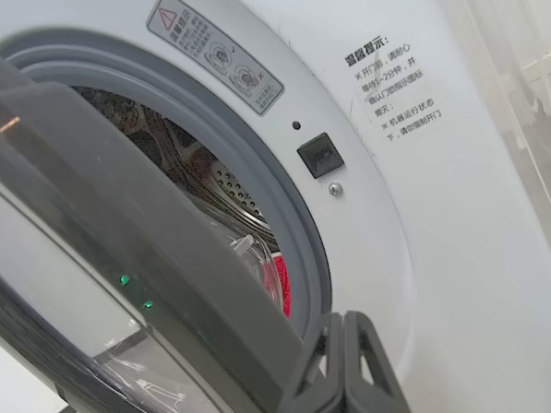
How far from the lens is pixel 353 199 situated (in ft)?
0.887

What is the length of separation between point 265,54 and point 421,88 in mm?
88

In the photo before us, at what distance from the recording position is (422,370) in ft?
0.973

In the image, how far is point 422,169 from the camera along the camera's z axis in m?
0.223

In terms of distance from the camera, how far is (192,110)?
28.5cm

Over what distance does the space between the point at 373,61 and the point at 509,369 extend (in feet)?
0.679

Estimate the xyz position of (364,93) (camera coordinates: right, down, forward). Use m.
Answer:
(0.042, -0.053, 0.217)

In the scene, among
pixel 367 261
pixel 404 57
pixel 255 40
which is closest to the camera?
pixel 404 57

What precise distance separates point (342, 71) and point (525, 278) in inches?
5.72

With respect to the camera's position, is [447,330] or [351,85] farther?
[447,330]

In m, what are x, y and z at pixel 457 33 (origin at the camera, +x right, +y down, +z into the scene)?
(0.077, -0.074, 0.191)

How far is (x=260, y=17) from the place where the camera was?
220 millimetres

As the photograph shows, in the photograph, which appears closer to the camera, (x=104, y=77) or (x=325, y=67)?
(x=325, y=67)

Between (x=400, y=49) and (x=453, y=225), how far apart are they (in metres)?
0.093

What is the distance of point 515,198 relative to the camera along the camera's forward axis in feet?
0.684

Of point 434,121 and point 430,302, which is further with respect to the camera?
point 430,302

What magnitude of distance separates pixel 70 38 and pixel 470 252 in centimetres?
26.8

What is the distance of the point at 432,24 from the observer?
0.190m

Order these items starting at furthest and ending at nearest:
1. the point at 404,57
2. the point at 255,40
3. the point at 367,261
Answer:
the point at 367,261
the point at 255,40
the point at 404,57

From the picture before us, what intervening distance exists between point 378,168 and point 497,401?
18.9 centimetres

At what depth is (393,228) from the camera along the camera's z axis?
26.7 centimetres

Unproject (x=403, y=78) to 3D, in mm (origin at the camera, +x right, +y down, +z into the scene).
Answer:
(58, -58, 205)

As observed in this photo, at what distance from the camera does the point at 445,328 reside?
10.60 inches
